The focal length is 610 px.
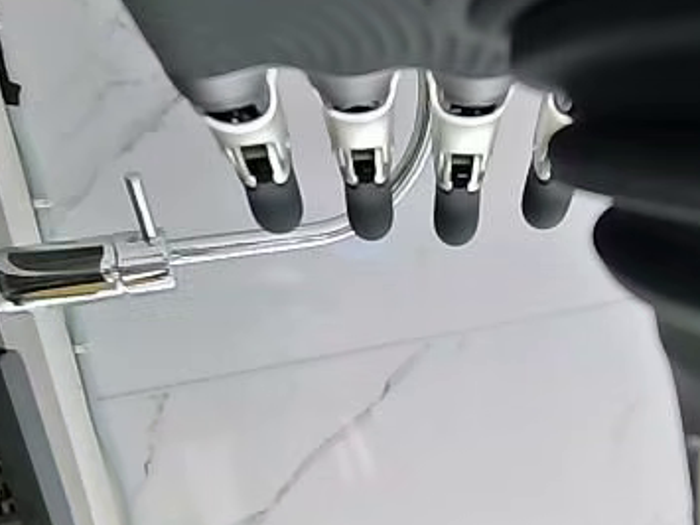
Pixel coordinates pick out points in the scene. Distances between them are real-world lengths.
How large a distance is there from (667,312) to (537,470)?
70.7cm

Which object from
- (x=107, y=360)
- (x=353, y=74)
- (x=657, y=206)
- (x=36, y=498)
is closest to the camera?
(x=657, y=206)

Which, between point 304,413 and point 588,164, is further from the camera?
point 304,413

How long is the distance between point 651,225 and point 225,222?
0.543 m

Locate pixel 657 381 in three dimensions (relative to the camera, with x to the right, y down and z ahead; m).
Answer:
(0.380, 0.147, 0.705)

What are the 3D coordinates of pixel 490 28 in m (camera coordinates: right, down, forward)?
(0.017, -0.029, 0.078)

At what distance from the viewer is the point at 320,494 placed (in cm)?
66.1

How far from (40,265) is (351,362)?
1.001 ft

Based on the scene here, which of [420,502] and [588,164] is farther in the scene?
[420,502]

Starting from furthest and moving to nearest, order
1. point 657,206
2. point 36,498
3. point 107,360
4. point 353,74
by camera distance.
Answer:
point 107,360 → point 36,498 → point 353,74 → point 657,206

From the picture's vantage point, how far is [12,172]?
0.524 m

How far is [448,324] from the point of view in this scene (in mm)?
645

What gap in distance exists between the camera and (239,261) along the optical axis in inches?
23.62

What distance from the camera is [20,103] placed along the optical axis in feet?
1.786

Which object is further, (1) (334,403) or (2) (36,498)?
(1) (334,403)

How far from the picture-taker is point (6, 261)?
417 mm

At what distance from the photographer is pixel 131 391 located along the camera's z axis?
605mm

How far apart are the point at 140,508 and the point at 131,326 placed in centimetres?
18.1

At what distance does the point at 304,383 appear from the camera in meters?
0.633

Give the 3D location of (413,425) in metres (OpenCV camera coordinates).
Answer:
(0.068, 0.179, 0.662)

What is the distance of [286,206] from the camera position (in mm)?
180

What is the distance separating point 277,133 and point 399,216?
47.0cm

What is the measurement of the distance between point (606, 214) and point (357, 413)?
0.599m
